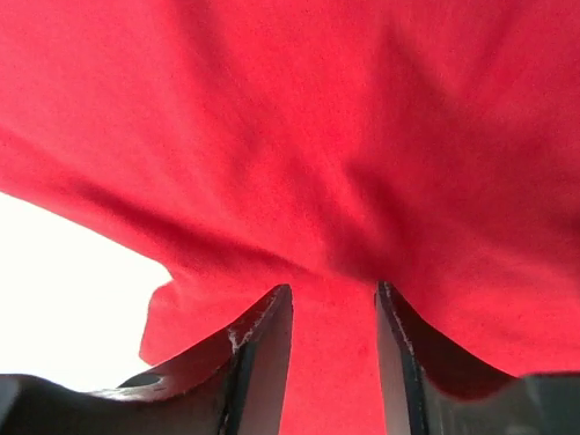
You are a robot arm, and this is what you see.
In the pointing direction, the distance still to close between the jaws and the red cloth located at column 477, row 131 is 2 cm.
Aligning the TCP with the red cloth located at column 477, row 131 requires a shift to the right.
